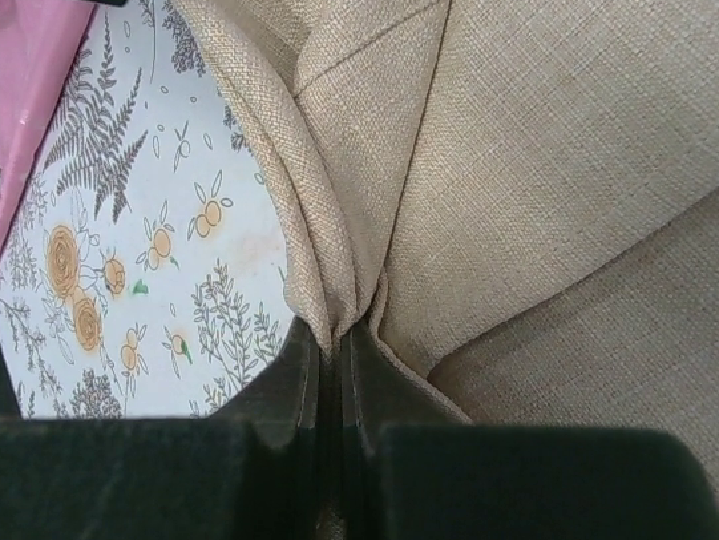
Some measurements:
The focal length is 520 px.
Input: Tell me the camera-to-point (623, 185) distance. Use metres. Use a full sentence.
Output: In this image, the depth of point (623, 185) is roughly 0.108 m.
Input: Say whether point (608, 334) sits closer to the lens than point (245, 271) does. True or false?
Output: True
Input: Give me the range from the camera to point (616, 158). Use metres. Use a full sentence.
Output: In this image, the depth of point (616, 158) is roughly 0.109 m.
